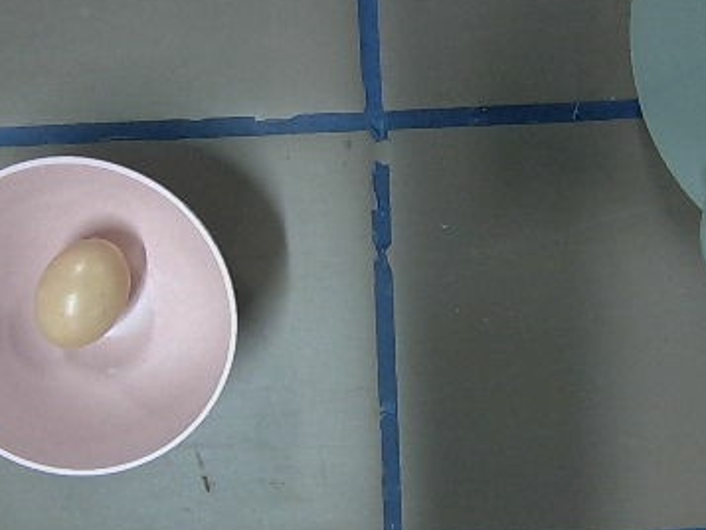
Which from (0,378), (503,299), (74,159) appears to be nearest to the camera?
(74,159)

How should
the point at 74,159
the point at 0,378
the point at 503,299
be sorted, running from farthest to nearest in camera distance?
the point at 503,299
the point at 0,378
the point at 74,159

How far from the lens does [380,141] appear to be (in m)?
0.476

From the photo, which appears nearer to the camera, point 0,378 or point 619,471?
point 0,378

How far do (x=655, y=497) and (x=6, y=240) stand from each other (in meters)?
0.370

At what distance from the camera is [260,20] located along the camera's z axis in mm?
466

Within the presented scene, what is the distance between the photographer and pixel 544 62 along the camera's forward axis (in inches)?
18.40

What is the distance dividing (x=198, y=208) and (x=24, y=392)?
0.127m

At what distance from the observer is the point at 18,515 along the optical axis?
51.3 cm

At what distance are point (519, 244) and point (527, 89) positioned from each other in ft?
0.263

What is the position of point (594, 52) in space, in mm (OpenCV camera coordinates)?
(123, -109, 466)

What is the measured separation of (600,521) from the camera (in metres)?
0.508

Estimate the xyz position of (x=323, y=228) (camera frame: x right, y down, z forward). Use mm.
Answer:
(-16, -19, 484)

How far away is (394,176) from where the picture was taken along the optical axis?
47.9cm

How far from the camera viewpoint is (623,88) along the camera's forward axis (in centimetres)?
47.2

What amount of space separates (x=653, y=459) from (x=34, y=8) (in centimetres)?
40.5

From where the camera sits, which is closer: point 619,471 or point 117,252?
point 117,252

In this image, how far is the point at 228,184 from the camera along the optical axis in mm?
481

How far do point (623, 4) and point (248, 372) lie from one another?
0.274 meters

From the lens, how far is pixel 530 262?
0.485 meters

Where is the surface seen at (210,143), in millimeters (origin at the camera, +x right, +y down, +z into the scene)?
(-74, -63, 477)

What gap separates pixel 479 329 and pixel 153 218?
0.180m

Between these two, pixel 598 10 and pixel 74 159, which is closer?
pixel 74 159
